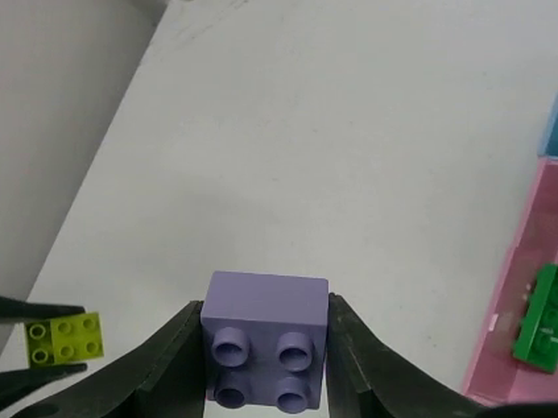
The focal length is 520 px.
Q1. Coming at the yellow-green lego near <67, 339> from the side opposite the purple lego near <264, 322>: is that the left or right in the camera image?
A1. left

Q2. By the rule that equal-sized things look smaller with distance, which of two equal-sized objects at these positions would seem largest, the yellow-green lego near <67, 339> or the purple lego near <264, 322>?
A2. the purple lego

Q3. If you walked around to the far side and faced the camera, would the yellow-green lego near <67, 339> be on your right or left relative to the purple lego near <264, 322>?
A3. right

